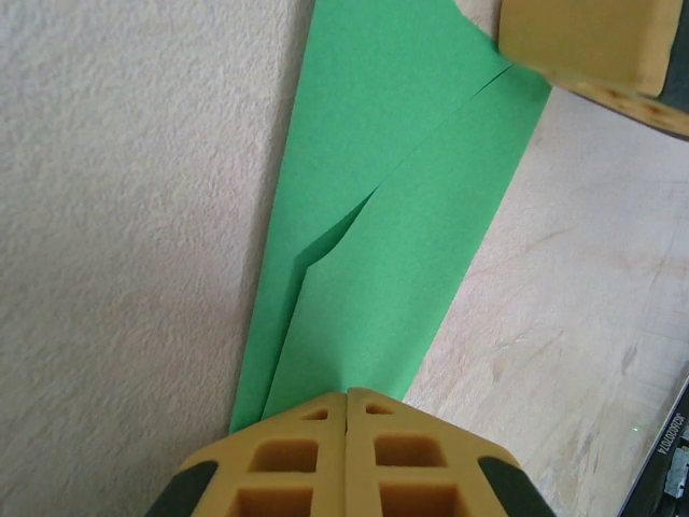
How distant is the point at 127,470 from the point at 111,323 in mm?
25

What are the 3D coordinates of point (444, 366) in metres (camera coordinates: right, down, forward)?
(0.030, 0.032, 0.119)

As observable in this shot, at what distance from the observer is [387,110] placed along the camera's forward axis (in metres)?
0.086

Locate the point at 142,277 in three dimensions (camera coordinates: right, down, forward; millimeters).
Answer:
(-30, 3, 64)

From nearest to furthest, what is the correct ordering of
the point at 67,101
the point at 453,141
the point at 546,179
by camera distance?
the point at 67,101
the point at 453,141
the point at 546,179

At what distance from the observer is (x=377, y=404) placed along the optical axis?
83mm

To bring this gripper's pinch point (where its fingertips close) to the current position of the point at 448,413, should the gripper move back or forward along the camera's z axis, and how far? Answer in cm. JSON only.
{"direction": "forward", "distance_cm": 3.1}

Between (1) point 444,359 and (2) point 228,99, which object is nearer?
(2) point 228,99

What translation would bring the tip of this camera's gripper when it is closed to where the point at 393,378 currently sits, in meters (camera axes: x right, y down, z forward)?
(0.012, -0.004, 0.010)

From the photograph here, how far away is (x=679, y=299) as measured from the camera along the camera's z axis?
0.936 feet

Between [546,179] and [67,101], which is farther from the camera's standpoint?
[546,179]

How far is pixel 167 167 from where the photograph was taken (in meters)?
0.064

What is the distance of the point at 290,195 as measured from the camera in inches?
3.00

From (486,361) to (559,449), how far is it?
0.307 feet

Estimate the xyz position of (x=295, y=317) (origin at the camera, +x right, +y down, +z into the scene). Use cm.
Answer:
(-0.9, 1.2, 8.0)

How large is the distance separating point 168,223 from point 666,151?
9.90 inches

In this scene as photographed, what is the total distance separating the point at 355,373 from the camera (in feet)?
0.309

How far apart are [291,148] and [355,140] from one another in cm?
1.4

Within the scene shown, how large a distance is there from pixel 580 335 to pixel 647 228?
0.264 feet

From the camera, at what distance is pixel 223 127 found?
0.068 m

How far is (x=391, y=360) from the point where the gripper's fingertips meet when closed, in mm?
16

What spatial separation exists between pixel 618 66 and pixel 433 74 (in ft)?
0.123

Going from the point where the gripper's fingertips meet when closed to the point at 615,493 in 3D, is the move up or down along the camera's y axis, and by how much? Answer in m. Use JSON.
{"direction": "down", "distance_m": 0.118}

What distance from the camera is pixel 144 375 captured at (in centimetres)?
6.7

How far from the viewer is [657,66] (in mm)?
82

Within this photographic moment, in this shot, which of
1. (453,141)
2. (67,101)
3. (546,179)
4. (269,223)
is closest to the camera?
(67,101)

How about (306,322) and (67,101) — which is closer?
(67,101)
